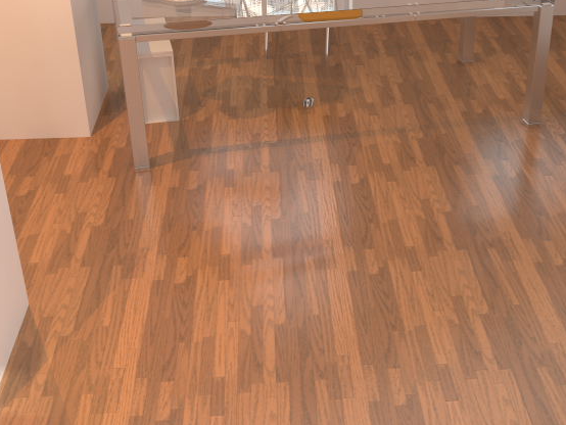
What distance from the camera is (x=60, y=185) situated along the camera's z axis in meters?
4.53

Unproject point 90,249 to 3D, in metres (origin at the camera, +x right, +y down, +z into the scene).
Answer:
(-0.82, 0.16, 4.01)

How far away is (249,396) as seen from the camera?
3.15 meters

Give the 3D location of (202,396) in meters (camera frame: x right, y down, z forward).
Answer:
(-0.27, 0.63, 3.16)

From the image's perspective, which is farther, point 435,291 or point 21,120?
point 21,120

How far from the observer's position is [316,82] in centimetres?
561

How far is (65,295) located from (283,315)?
882mm

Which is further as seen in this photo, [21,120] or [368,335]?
[21,120]

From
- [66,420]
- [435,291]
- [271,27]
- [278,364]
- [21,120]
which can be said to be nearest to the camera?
[66,420]

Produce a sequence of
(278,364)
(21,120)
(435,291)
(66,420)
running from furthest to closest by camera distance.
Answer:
1. (21,120)
2. (435,291)
3. (278,364)
4. (66,420)

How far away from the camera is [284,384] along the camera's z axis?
126 inches

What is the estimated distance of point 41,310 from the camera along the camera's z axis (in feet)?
11.9

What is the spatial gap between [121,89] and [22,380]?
104 inches

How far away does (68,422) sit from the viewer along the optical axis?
122 inches

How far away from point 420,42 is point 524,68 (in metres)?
0.81

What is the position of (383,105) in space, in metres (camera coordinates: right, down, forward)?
(0.59, -0.63, 5.28)

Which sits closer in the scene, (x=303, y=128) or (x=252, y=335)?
(x=252, y=335)

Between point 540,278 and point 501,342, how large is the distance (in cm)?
49

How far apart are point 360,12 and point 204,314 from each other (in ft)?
5.86

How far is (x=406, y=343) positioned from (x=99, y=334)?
3.77 ft

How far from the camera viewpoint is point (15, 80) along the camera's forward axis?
15.8ft

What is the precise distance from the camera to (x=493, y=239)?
397 centimetres

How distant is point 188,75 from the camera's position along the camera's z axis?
5.76 m
